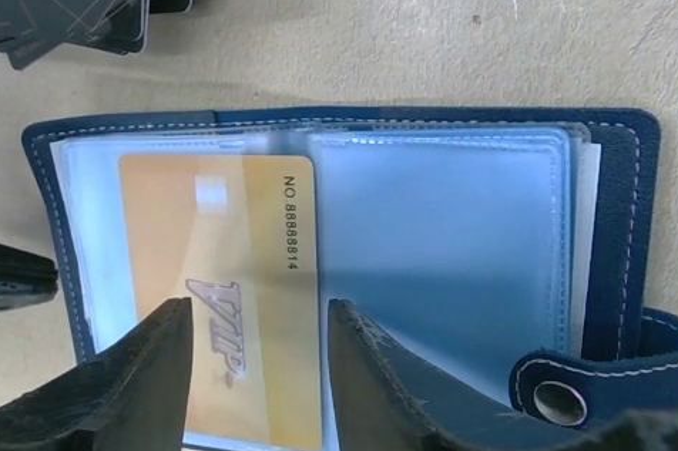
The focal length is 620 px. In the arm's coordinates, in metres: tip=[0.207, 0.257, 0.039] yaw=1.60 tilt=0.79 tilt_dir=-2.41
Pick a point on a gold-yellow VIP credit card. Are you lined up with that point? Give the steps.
Gold-yellow VIP credit card: at (217, 208)
Going straight down, the gripper lands at: (291, 297)
Offset right in the picture ≈ -0.019 m
Offset up in the picture ≈ 0.022 m
Picture right, in the arm's axes = (cos(yaw), sin(yaw)) = (cos(1.60), sin(1.60)) = (-0.029, 1.000)
Picture up, in the arm's axes = (-sin(yaw), cos(yaw)) = (-1.000, -0.029)
Move = offset right · picture right + offset up · picture up = -0.019 · (-0.029, 1.000) + 0.022 · (-1.000, -0.029) = (-0.021, -0.020) m
Goal = tip + move = (0.207, 0.257) + (-0.021, -0.020) = (0.186, 0.237) m
Length of the move = √((-0.021)² + (-0.020)²) = 0.029 m
Lined up (within 0.02 m)? 0.029 ≥ 0.02, so no
